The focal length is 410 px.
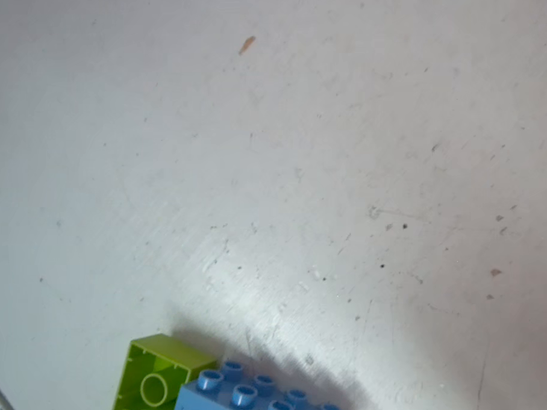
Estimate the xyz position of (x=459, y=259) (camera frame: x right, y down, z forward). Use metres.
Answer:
(0.075, 0.020, 0.151)

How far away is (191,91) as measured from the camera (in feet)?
0.71

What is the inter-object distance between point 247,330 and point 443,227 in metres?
0.10

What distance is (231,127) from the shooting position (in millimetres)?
204

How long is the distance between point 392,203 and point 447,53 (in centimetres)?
6.3

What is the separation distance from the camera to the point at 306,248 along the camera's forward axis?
18.1 centimetres

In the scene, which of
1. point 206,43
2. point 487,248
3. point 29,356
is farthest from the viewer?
point 29,356

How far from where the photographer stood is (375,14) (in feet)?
0.59

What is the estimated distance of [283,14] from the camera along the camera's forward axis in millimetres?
199

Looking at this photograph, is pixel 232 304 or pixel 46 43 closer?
pixel 232 304

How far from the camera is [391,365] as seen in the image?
158 mm

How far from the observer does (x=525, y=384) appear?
0.13 metres

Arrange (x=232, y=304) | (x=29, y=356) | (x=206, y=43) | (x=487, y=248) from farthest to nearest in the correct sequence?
(x=29, y=356)
(x=206, y=43)
(x=232, y=304)
(x=487, y=248)

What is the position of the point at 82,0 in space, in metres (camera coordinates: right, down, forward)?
(-0.092, -0.096, 0.251)

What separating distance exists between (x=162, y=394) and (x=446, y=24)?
19.1cm

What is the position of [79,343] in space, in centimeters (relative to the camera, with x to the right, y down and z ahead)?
(-9.5, 6.8, 22.9)

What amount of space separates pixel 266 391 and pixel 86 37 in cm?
19.2

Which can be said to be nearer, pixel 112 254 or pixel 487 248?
pixel 487 248

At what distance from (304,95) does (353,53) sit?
0.03m

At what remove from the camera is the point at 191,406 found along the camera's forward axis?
0.16 m

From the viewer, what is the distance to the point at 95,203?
0.768ft

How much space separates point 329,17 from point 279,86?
3.6 cm

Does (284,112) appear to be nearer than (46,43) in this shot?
Yes
